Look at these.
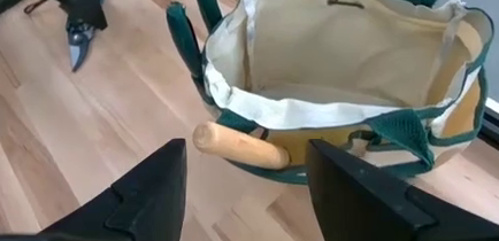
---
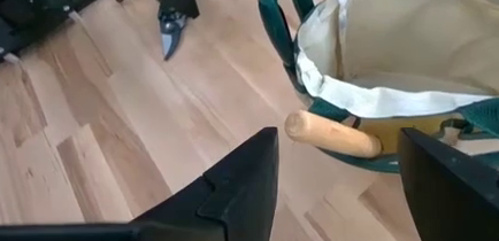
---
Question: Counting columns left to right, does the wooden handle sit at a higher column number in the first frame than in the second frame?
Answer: no

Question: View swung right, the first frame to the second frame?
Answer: no

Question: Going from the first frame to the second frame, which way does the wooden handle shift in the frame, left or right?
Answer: right

